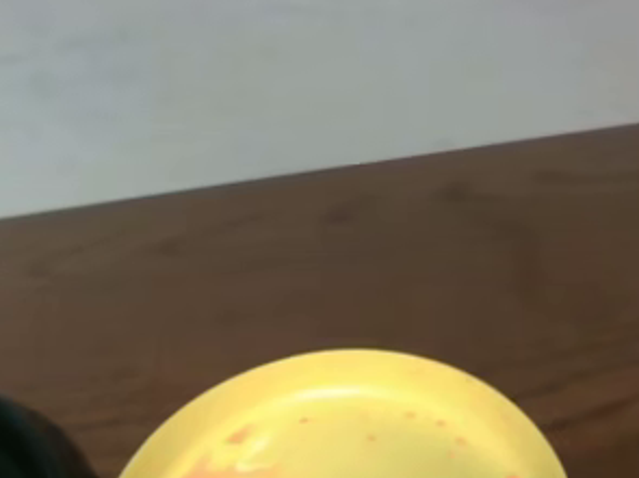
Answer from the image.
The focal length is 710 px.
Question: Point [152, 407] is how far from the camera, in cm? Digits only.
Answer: 37.7

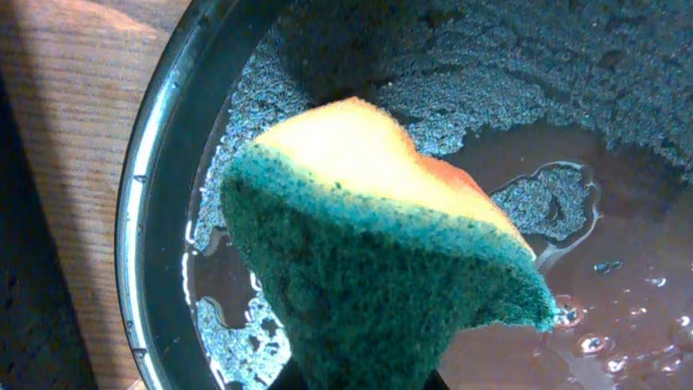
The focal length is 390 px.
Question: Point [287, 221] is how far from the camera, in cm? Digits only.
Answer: 6.3

